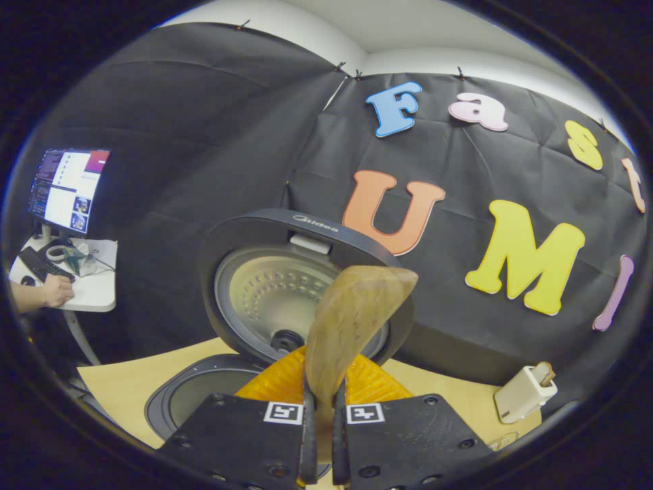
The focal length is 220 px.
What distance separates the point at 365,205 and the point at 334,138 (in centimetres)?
37.1

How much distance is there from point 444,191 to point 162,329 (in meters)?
1.375

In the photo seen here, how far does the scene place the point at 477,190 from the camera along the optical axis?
0.551 metres

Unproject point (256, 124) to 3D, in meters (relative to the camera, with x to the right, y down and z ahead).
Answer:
(-0.289, -0.585, 0.794)

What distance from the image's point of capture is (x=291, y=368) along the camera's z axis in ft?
0.322

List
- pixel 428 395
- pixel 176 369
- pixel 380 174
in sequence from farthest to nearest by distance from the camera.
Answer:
pixel 380 174
pixel 176 369
pixel 428 395

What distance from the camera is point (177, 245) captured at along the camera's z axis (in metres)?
0.814

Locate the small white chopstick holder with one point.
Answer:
(525, 393)

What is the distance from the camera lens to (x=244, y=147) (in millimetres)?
798

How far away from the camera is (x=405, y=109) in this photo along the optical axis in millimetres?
713

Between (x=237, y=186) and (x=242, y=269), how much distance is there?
2.449 feet

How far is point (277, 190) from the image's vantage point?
0.924 metres

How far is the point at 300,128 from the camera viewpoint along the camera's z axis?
89.0 centimetres

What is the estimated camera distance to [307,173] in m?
0.878

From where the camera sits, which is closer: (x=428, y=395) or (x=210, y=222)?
(x=428, y=395)

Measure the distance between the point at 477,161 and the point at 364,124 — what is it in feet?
1.598

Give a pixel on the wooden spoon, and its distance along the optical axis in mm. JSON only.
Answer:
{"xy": [352, 320], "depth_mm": 80}

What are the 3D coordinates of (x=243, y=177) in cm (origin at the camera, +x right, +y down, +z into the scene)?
(-32.6, -31.0, 81.8)

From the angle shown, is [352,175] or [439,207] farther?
[352,175]
